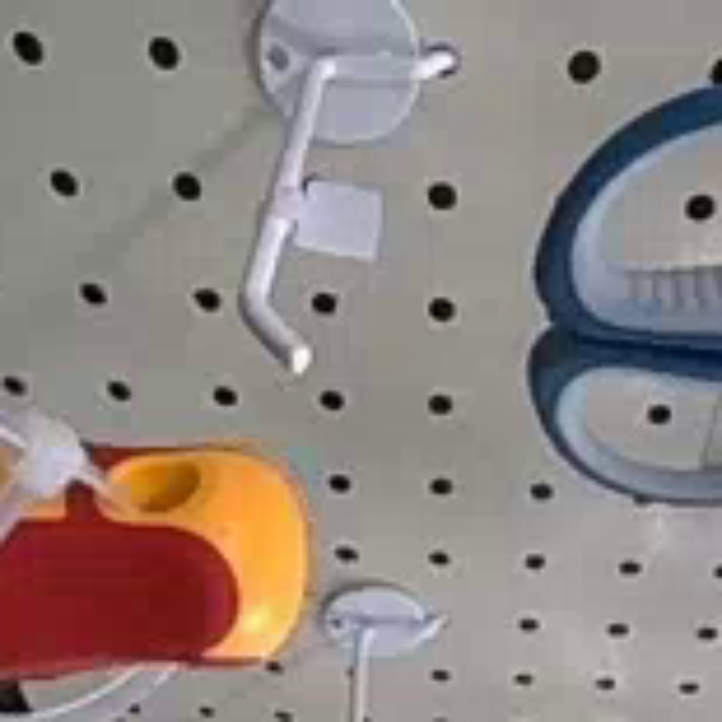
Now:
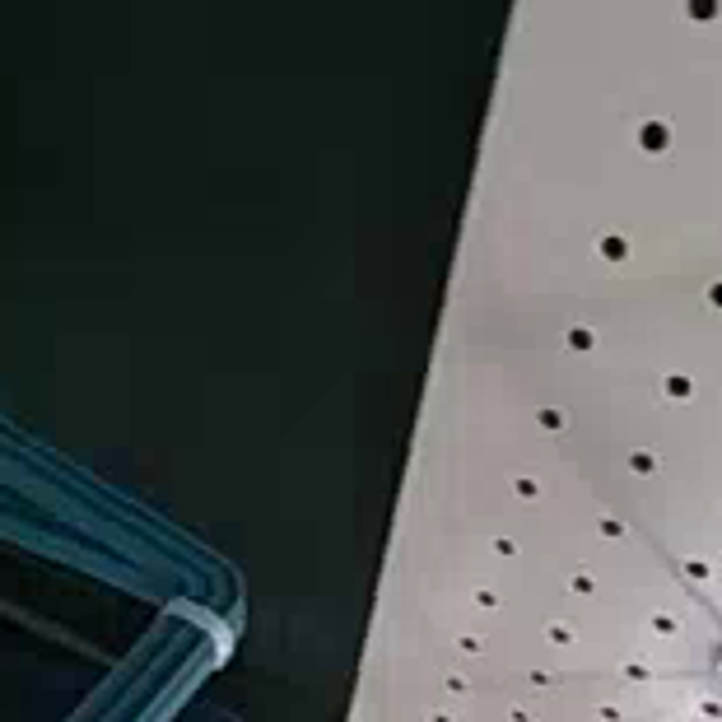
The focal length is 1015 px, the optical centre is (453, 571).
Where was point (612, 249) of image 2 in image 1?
out of view
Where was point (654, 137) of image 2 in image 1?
out of view
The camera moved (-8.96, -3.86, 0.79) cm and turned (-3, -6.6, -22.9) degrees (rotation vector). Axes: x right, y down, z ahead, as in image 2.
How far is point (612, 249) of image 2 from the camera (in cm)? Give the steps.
Match in image 1: out of view, so can't triangulate
Depth ≈ 25.0 cm
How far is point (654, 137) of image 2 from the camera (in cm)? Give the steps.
Match in image 1: out of view, so can't triangulate
Depth ≈ 22.8 cm
